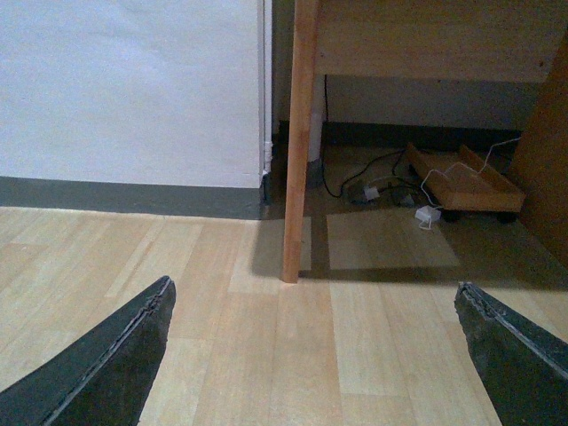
[request] I need the depth offset of pixel (106, 225) relative to the floor at (267, 356), please.
A. 29.4 inches B. 14.3 inches C. 60.6 inches D. 124.8 inches
[reply] B
[request] Depth to pixel (109, 279), please.
A. 34.1 inches B. 16.3 inches
[reply] A
[request] What's the camera-distance offset of pixel (313, 289) beyond pixel (353, 397)?
A. 9.2 inches B. 4.8 inches
[reply] A
[request] Which object, pixel (44, 242) or pixel (190, 351), has more distance to the camera?
A. pixel (190, 351) B. pixel (44, 242)
[reply] B
[request] Distance of pixel (145, 220) from the lens?
A. 42.8 inches B. 27.2 inches
[reply] A
